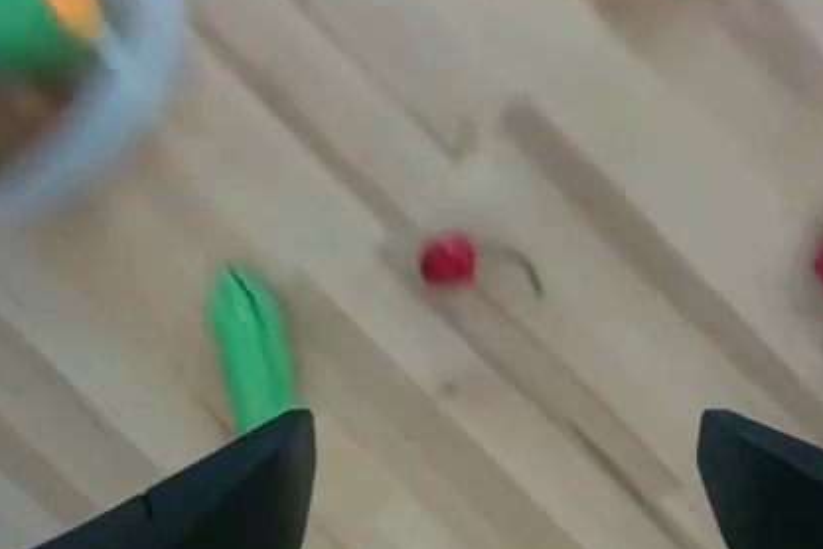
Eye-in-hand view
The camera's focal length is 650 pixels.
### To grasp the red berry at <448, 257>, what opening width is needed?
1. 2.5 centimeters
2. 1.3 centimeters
1

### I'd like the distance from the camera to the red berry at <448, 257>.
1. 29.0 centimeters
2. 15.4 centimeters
1

